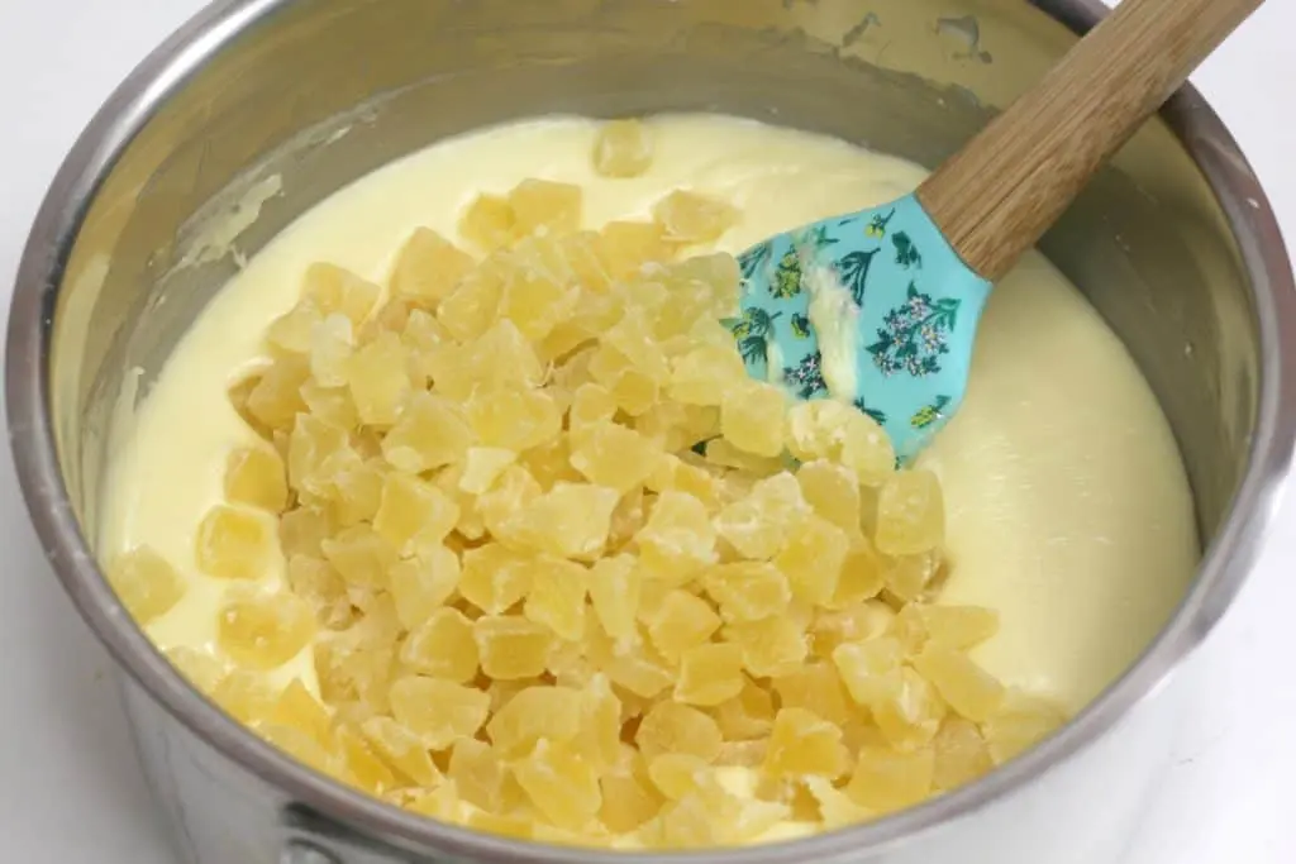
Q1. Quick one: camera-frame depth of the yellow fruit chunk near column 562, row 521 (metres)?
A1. 0.354 m

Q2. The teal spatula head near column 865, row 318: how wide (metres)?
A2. 0.040 m

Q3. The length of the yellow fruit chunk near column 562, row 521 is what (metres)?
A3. 0.018 m

